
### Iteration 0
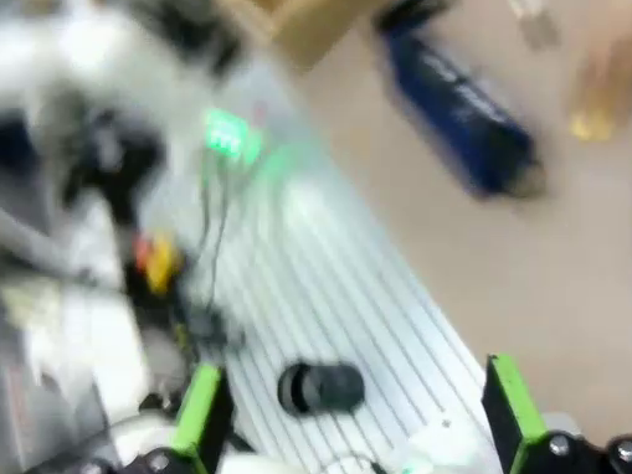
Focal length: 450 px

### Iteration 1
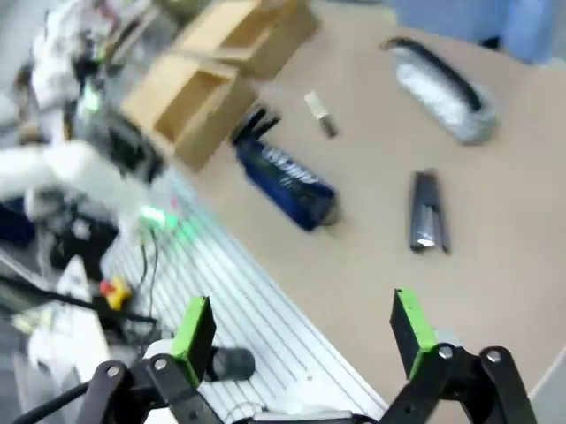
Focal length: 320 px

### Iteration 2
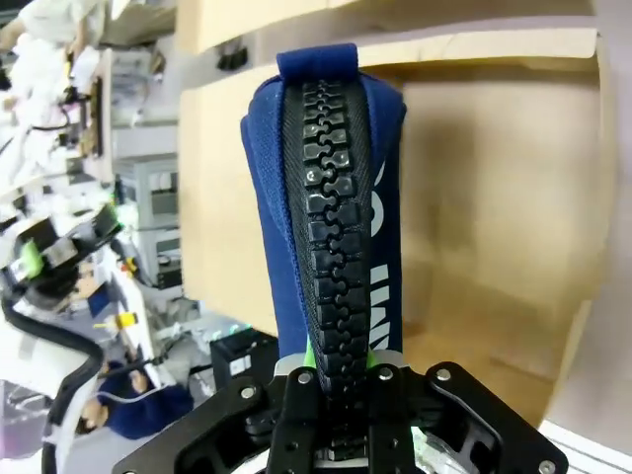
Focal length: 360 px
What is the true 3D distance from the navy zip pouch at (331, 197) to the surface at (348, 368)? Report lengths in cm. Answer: 4.8 cm.
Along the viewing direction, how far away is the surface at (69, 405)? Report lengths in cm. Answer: 37.1 cm.
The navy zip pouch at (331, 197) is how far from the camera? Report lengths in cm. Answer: 9.1 cm.
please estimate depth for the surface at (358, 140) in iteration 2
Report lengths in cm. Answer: 9.5 cm.
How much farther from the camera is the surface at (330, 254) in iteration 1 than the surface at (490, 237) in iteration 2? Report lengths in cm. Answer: 23.4 cm.
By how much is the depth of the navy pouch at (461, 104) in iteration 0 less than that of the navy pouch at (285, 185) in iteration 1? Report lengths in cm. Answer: 9.3 cm.
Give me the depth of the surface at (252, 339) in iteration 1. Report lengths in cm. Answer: 65.8 cm.
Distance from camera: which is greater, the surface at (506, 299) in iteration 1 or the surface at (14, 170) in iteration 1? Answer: The surface at (14, 170) in iteration 1.
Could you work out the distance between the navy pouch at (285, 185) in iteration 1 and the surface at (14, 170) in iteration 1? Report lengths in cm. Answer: 65.1 cm.
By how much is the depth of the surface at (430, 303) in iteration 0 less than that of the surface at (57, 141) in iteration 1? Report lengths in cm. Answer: 139.6 cm.
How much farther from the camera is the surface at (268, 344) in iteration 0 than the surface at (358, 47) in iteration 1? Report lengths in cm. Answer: 11.3 cm.
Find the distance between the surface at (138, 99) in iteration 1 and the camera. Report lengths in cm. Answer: 84.5 cm.
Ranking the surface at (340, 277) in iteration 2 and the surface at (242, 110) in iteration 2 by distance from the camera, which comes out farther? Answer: The surface at (242, 110) in iteration 2.
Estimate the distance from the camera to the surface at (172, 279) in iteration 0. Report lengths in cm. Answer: 92.3 cm.
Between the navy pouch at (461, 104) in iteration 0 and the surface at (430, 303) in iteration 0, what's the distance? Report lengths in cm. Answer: 29.2 cm.
